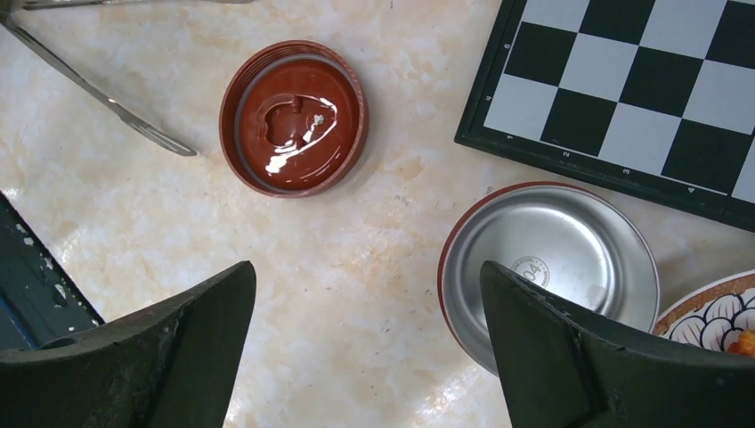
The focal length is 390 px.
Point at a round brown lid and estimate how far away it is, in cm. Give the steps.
Location: (295, 104)
Endpoints: (293, 41), (293, 196)
Span in the image = 196 − 41 = 155 px
Physical span ≈ 11.6 cm
Distance from the camera = focal length × physical span / span in the image = 390 × 11.6 / 155 = 29.2 cm
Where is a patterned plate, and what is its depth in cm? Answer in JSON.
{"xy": [703, 321], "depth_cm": 21.9}
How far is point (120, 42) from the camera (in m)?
0.344
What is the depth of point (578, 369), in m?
0.078
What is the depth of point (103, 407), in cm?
6.5
